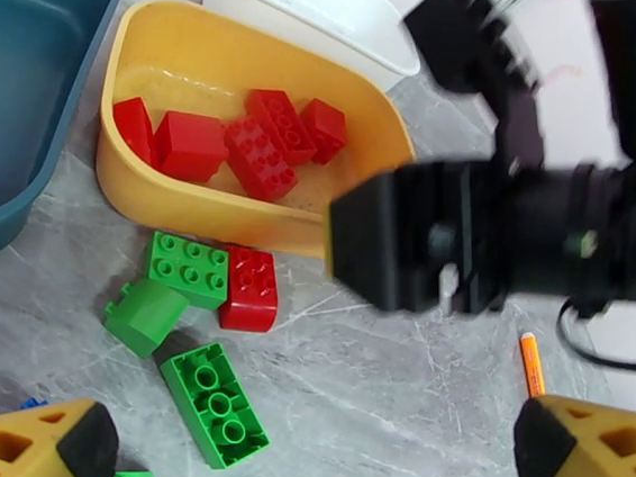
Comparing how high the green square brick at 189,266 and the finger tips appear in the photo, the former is higher.
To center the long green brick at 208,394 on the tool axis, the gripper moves 2 inches to the left and 4 inches down.
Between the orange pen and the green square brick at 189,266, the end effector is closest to the green square brick.
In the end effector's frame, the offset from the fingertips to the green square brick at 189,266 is 3 inches to the left, 3 inches down and 6 inches forward.
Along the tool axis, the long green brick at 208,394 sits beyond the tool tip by 4 inches.
